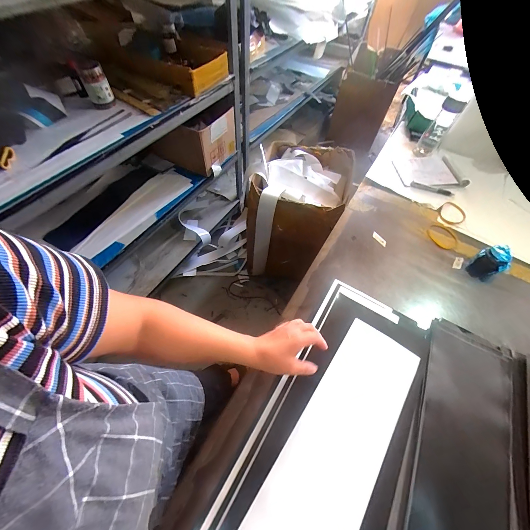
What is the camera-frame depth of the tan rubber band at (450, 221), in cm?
73.6
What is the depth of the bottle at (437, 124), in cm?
83.9
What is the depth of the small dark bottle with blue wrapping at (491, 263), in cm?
60.8
